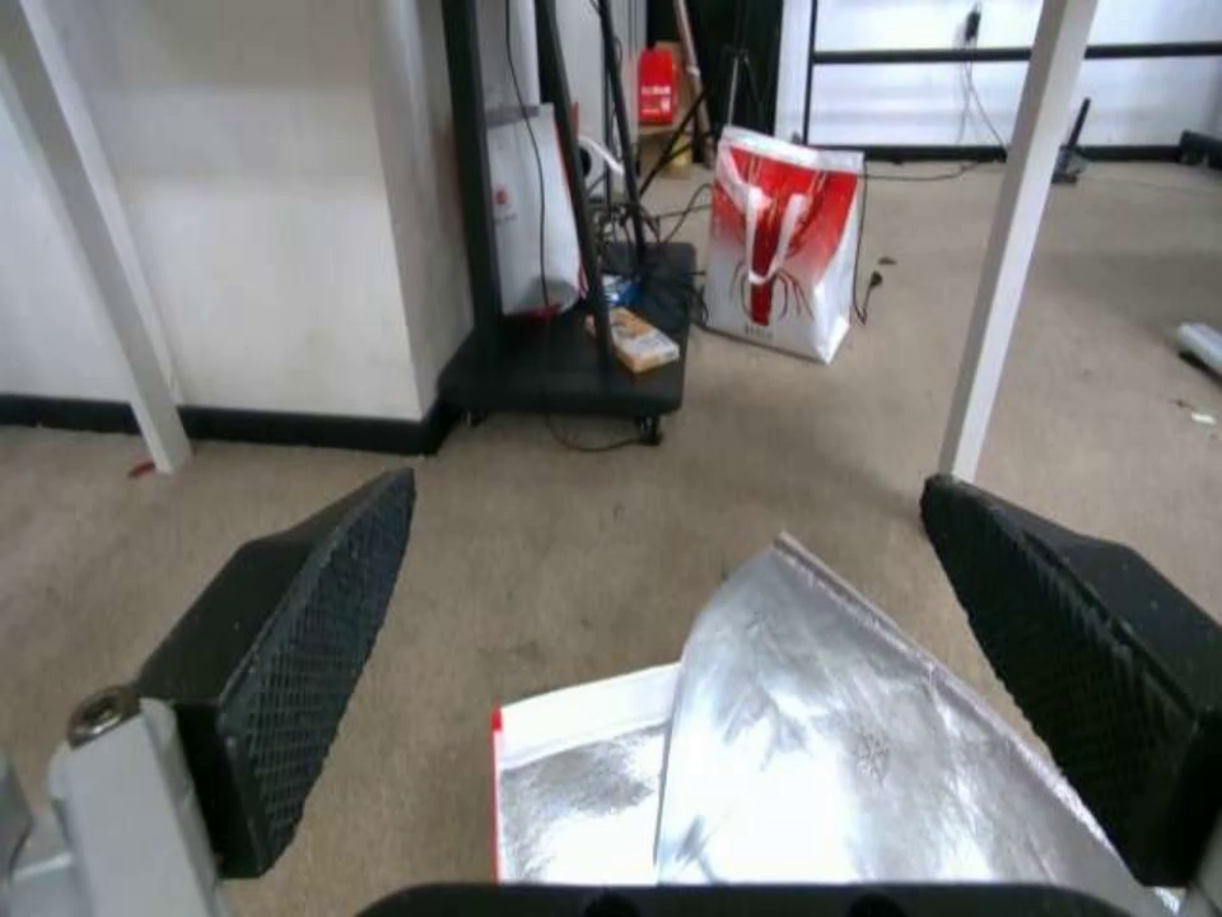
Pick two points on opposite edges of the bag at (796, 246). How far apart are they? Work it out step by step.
Actual span ≈ 28.7 cm
Edges: (711, 238), (855, 252)
Apparent span = sqrt((855 - 711)^2 + (252 - 238)^2) = 145 px
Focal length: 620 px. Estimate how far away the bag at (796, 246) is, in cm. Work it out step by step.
Depth = focal length * actual span / apparent span = 620 * 28.7 / 145 = 122.7 cm
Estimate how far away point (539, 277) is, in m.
1.12
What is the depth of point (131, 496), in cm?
97.3
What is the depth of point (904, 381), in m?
1.19
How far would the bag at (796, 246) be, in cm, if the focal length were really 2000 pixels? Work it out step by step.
Depth = focal length * actual span / apparent span = 2000 * 28.7 / 145 = 395.9 cm
